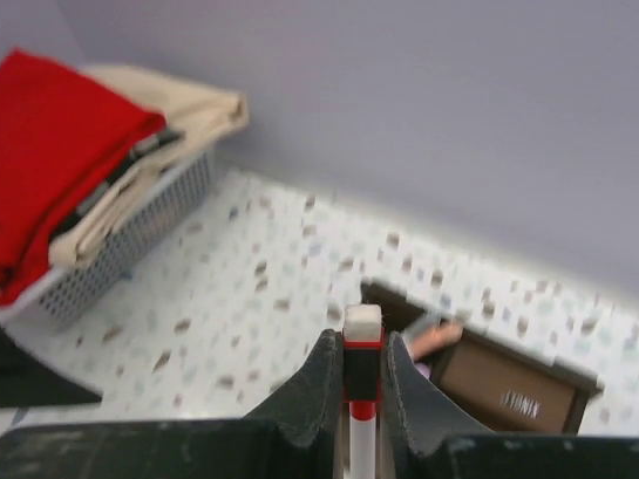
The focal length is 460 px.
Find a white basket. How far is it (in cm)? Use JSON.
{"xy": [65, 293], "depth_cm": 48.2}
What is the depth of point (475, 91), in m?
0.44
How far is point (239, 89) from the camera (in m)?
0.59
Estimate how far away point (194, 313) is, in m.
0.54
